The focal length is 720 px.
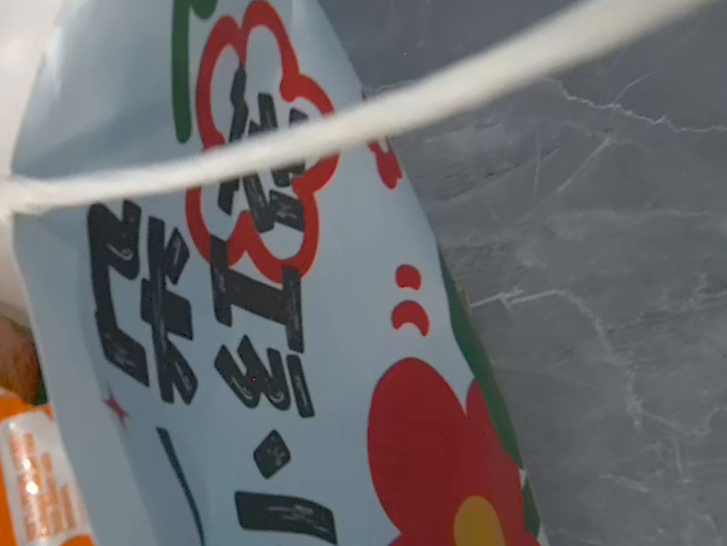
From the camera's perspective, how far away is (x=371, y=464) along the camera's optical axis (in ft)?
0.463

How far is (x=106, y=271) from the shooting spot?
87 millimetres

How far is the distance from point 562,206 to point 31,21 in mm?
267

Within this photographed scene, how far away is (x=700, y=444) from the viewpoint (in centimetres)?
30.8

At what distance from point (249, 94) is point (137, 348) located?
0.055 m

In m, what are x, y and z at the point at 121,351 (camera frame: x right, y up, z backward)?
(-0.030, -0.009, -0.086)

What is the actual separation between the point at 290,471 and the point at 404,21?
0.322 meters

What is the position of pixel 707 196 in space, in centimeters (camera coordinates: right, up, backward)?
(13.0, 2.7, -33.7)

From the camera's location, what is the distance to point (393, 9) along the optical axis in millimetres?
404

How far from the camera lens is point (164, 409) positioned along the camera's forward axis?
0.298ft

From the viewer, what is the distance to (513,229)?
1.151 feet

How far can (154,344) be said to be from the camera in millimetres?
93

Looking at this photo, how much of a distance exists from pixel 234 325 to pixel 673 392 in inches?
9.68

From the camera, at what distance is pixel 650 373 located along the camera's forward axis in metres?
0.320

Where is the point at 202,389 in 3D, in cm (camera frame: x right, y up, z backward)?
(-2.4, -1.6, -10.1)

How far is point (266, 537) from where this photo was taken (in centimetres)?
10.5
